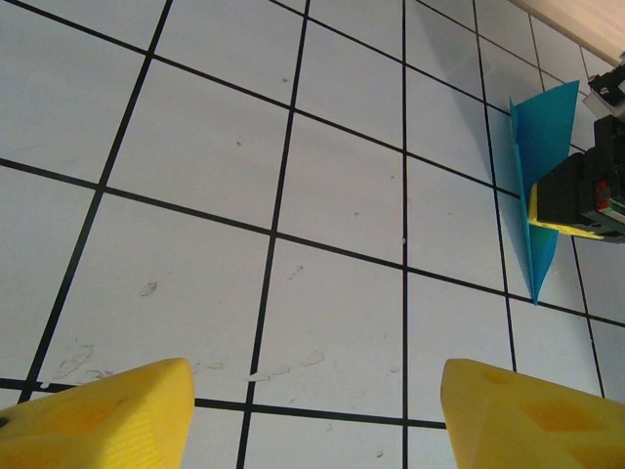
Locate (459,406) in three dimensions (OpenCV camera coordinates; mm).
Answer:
(33, 38, 85)

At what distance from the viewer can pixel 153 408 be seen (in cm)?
7.3

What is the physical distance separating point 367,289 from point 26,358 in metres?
0.19

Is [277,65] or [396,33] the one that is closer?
[277,65]

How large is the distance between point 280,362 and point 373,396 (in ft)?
0.20

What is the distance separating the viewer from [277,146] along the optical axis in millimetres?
264

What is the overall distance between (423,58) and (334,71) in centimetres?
11.3

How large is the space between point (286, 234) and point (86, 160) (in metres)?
0.12

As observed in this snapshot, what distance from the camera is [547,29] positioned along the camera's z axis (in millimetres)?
509

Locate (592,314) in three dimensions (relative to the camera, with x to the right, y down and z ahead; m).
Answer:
(0.256, 0.070, 0.347)

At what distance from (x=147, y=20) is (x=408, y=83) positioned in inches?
8.56

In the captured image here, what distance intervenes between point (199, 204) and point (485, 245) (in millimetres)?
231

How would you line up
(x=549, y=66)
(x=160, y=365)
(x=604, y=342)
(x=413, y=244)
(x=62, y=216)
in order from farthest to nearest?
(x=549, y=66)
(x=604, y=342)
(x=413, y=244)
(x=62, y=216)
(x=160, y=365)

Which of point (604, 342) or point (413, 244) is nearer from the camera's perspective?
point (413, 244)

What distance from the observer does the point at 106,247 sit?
19.9 cm

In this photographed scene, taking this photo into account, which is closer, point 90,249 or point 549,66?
point 90,249

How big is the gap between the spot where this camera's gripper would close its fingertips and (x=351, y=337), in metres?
0.15

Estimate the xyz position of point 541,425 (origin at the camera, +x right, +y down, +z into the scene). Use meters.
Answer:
(0.038, 0.031, 0.063)

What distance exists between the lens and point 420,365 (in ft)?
0.83

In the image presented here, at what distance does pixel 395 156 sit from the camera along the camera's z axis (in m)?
0.31

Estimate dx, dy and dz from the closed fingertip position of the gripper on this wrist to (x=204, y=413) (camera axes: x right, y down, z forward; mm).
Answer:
(-54, 54, 98)

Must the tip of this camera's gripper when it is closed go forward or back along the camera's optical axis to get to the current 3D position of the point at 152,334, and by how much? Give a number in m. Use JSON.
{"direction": "forward", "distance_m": 0.100}

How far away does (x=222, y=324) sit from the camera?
8.26 inches

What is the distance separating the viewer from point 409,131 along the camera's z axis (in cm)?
32.6

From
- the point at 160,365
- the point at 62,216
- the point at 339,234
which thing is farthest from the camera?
the point at 339,234

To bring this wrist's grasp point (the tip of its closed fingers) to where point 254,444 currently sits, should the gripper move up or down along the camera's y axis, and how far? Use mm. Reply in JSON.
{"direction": "down", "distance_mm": 72}

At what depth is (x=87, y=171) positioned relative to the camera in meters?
0.21
